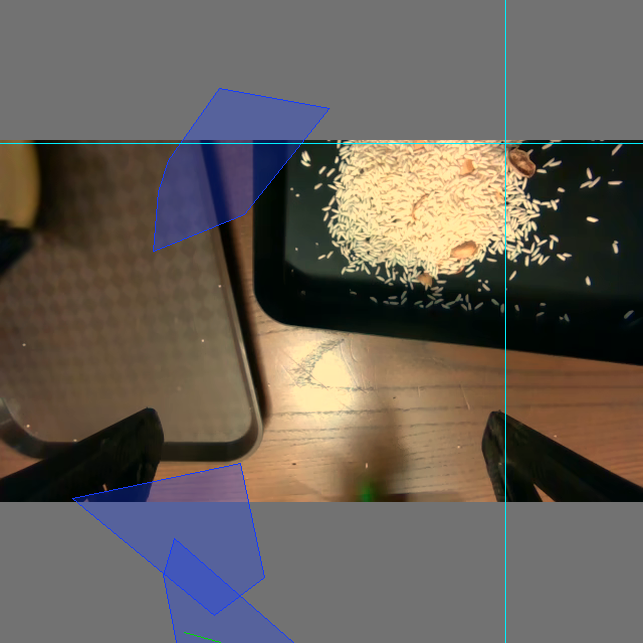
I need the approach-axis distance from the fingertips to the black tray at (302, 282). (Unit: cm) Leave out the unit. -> 16
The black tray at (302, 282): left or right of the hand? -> left
